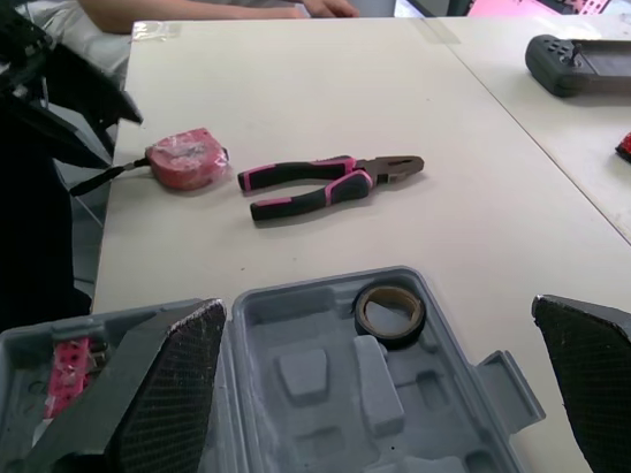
### How wide is the black tape roll, so I know how far to open the claw (metres)?
0.044

### Along the viewing direction, how far away is the black tape roll (metres)?
0.284

### How much distance separates the camera from the pliers (metres)?
0.357

